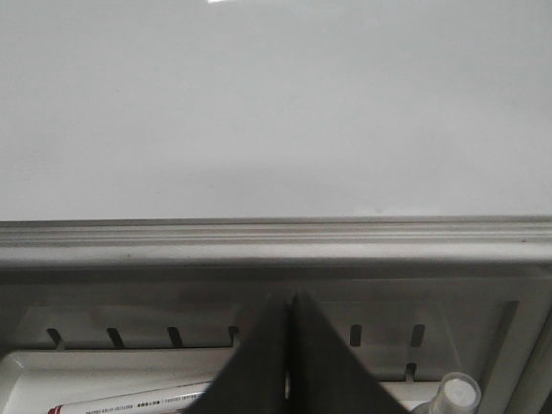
Which way is the red-capped marker, left or right of the gripper jaws?
[1] left
[2] right
[1]
State the distance between the gripper fingertips and the small white tray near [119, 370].
[1] 25.4 cm
[2] 49.2 cm
[1]
Along the approach axis only, how far from the fingertips to the red-capped marker?
[1] 13.2 cm
[2] 6.4 cm
[3] 27.1 cm
[1]
